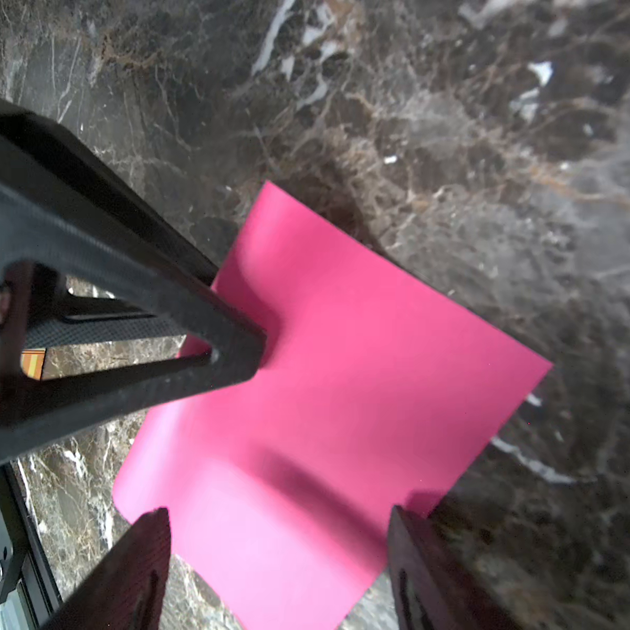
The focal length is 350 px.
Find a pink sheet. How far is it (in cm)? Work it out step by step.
Location: (281, 462)
Opposite edges: (209, 584), (408, 275)
Apparent span = sqrt((408 - 209)^2 + (584 - 275)^2) = 368 px
Real span: about 11.1 cm
Distance = focal length * real span / apparent span = 350 * 11.1 / 368 = 10.6 cm
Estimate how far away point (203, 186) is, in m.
0.149
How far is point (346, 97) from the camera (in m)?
0.110
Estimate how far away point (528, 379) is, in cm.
8.1
